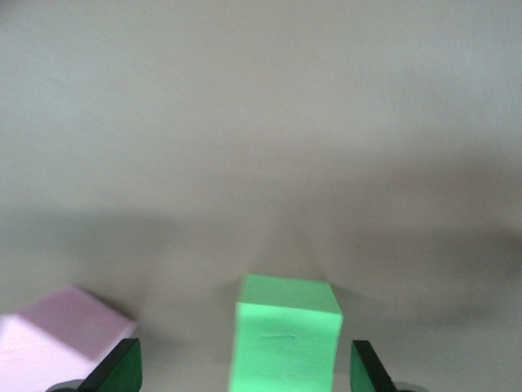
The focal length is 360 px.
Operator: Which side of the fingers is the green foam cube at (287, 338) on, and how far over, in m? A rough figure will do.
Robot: 0.02 m to the right, approximately.
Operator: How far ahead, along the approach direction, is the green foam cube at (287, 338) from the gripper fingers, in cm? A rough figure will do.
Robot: The green foam cube at (287, 338): 5 cm.
